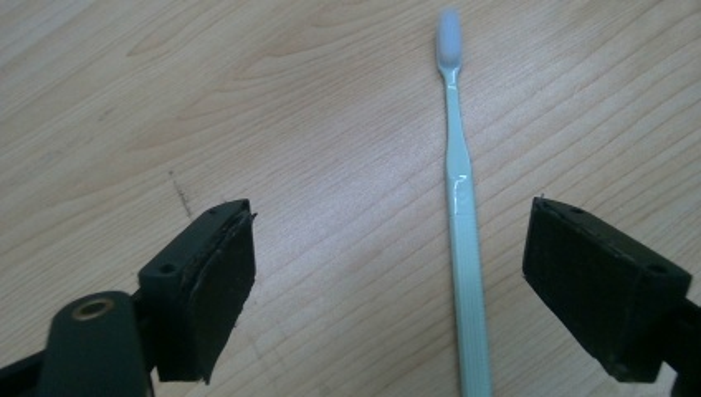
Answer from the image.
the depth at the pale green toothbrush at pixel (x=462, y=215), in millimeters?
168 millimeters
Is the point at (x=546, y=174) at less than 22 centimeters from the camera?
yes
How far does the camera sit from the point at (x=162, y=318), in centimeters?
6.4 centimeters
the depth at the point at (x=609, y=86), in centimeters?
17.2 centimeters
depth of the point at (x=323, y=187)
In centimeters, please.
18.3 centimeters
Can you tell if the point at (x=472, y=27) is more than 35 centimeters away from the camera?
no
